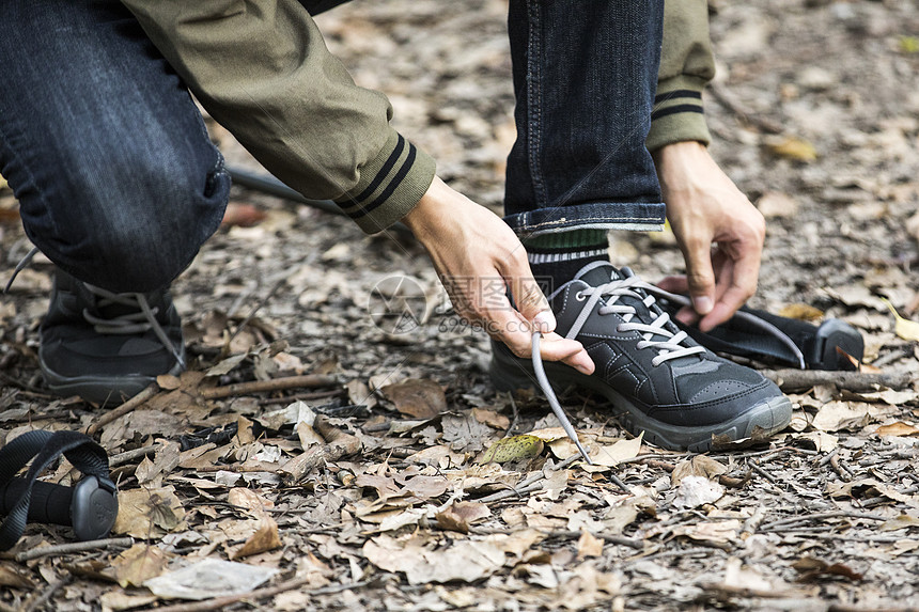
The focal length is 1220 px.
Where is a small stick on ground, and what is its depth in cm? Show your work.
Pixel: (256, 596)
Opposite edges: (158, 611), (365, 583)
Apparent size = √((365 − 158)² + (611 − 583)²) = 209 px
Real size ≈ 15.7 cm
Depth = focal length × real size / apparent size = 1220 × 15.7 / 209 = 91.6 cm
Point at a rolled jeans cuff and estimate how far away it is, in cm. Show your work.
Pixel: (588, 217)
Opposite edges: (504, 221), (663, 215)
Apparent size = √((663 − 504)² + (221 − 215)²) = 159 px
Real size ≈ 14.8 cm
Depth = focal length × real size / apparent size = 1220 × 14.8 / 159 = 113.6 cm
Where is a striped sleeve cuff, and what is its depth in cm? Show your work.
Pixel: (389, 185)
Opposite edges: (357, 223), (420, 150)
Apparent size = √((420 − 357)² + (223 − 150)²) = 96 px
Real size ≈ 8.2 cm
Depth = focal length × real size / apparent size = 1220 × 8.2 / 96 = 104.2 cm
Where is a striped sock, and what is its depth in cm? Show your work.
Pixel: (564, 255)
Opposite edges: (530, 267), (607, 239)
Apparent size = √((607 − 530)² + (267 − 239)²) = 82 px
Real size ≈ 7.9 cm
Depth = focal length × real size / apparent size = 1220 × 7.9 / 82 = 117.5 cm
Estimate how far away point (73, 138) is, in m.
1.016
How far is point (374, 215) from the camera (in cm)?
104.4
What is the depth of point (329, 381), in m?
1.261
